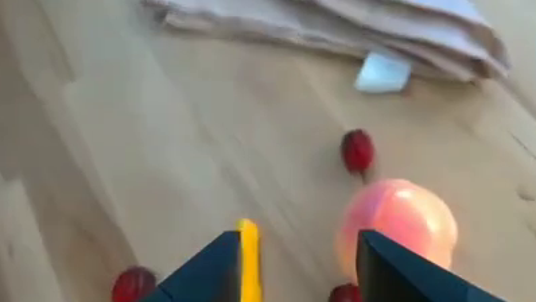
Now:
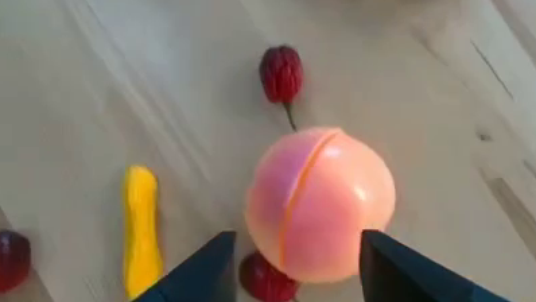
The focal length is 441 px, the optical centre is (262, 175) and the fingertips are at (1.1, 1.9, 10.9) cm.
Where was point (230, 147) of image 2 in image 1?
[317, 207]
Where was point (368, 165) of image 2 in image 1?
[433, 204]
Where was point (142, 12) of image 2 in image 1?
[250, 114]
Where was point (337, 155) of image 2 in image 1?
[407, 195]
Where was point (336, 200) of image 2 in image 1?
[408, 228]
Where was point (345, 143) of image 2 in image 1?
[413, 188]
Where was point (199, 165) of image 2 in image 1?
[294, 220]
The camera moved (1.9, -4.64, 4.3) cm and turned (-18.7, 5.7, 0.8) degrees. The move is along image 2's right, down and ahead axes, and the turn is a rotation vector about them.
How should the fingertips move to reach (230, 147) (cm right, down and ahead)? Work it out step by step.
In image 1: (317, 207)
Lens distortion: small
Without the rotation = (317, 207) rotated by (18.7, -5.7, -0.8) degrees = (273, 60)
Shift in y = 60 - 147 = -87 px
Pixels from centre = 60 - 175 = -115 px
Depth = (focal length * move down - pixels from centre * move ahead) / shift = (441 * (-4.64) - (-115) * 4.3) / (-87) = (-2046.24 - (-494.5)) / (-87) = -1551.74 / (-87) = 17.8 cm
Right of the camera = (x - centre x) * depth / focal length = (230 - 262) * 17.8 / 441 = -1.3 cm
Down from the camera = (y - centre y) * depth / focal length = (147 - 175) * 17.8 / 441 = -1.1 cm
Offset = (right, down, depth) - fingertips = (-1.3, -1.1, 17.8) - (1.1, 1.9, 10.9) = (-2.4, -3.0, 6.9) cm
Between the fingers? no
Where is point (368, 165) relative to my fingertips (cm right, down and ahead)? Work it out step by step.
In image 1: (433, 204)
Lens distortion: small
Without the rotation = (433, 204) rotated by (18.7, -5.7, -0.8) degrees = (388, 57)
Shift in y = 57 - 165 = -108 px
Pixels from centre = 57 - 175 = -118 px
Depth = (focal length * move down - pixels from centre * move ahead) / shift = (441 * (-4.64) - (-118) * 4.3) / (-108) = (-2046.24 - (-507.4)) / (-108) = -1538.84 / (-108) = 14.2 cm
Right of the camera = (x - centre x) * depth / focal length = (368 - 262) * 14.2 / 441 = 3.4 cm
Down from the camera = (y - centre y) * depth / focal length = (165 - 175) * 14.2 / 441 = -0.3 cm
Offset = (right, down, depth) - fingertips = (3.4, -0.3, 14.2) - (1.1, 1.9, 10.9) = (2.3, -2.2, 3.3) cm
Between the fingers? no
